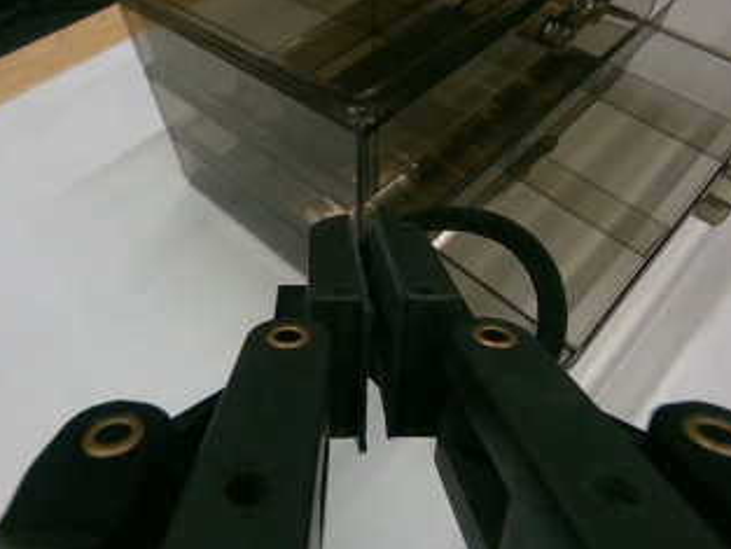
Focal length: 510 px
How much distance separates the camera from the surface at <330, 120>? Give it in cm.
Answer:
14.8 centimeters.
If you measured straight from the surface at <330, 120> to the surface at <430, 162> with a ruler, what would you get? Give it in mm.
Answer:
51 millimeters.
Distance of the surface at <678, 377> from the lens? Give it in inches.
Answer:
8.2 inches.
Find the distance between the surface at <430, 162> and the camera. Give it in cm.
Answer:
18.6 centimeters.
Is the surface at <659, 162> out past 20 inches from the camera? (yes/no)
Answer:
No.
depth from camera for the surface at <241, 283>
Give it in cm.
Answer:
23.3 centimeters.
